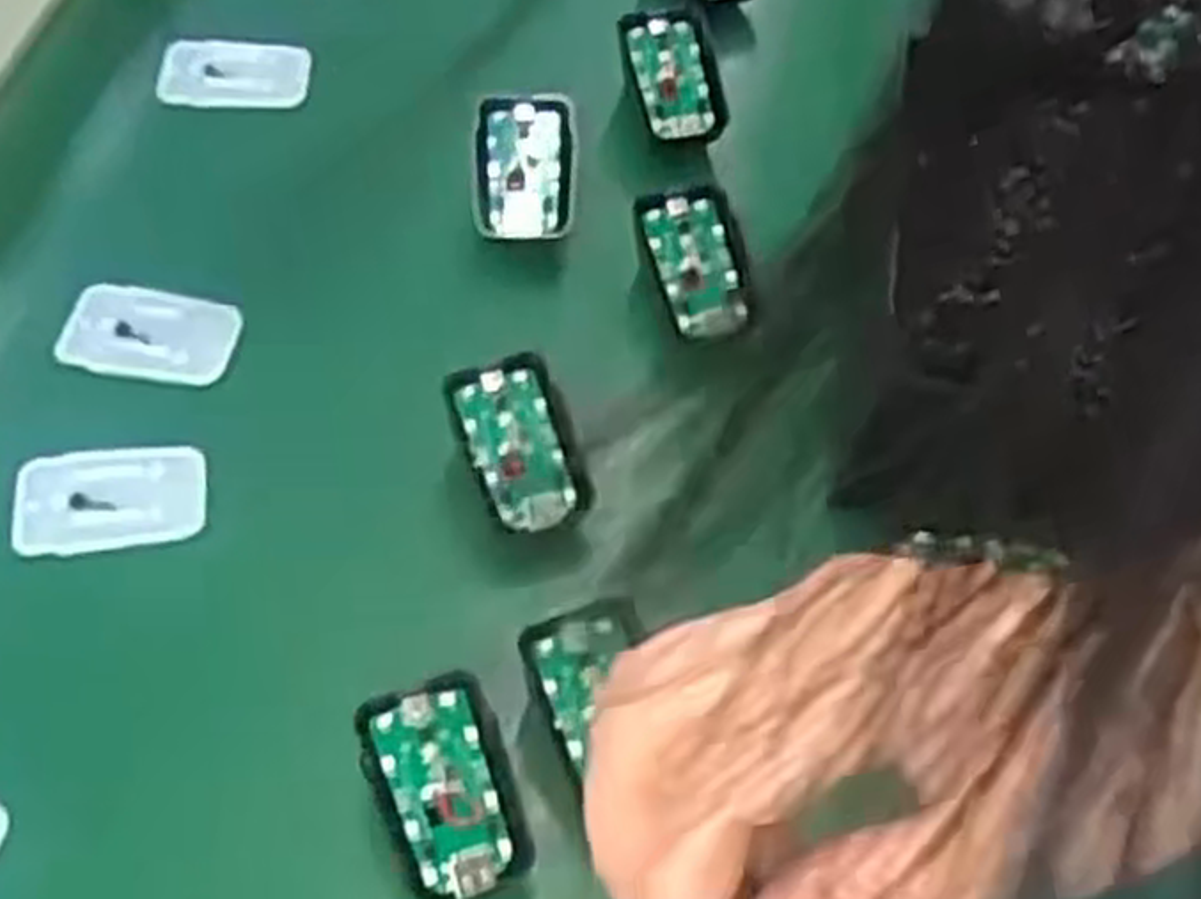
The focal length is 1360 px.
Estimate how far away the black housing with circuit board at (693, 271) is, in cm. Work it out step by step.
Opposite edges: (674, 191), (723, 337)
Physical span ≈ 6.6 cm
Apparent span = sqrt((723 - 674)^2 + (337 - 191)^2) = 154 px
Distance from the camera = focal length * physical span / apparent span = 1360 * 6.6 / 154 = 58.3 cm
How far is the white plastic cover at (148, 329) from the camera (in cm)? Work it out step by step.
Opposite edges: (65, 320), (236, 348)
Physical span ≈ 7.3 cm
Apparent span = sqrt((236 - 65)^2 + (348 - 320)^2) = 173 px
Distance from the camera = focal length * physical span / apparent span = 1360 * 7.3 / 173 = 57.4 cm
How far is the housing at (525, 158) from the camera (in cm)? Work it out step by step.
Opposite edges: (524, 96), (524, 240)
Physical span ≈ 6.5 cm
Apparent span = 240 - 96 = 144 px
Distance from the camera = focal length * physical span / apparent span = 1360 * 6.5 / 144 = 61.4 cm
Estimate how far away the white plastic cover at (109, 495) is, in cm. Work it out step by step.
Opposite edges: (11, 508), (207, 495)
Physical span ≈ 7.6 cm
Apparent span = sqrt((207 - 11)^2 + (508 - 495)^2) = 196 px
Distance from the camera = focal length * physical span / apparent span = 1360 * 7.6 / 196 = 52.7 cm
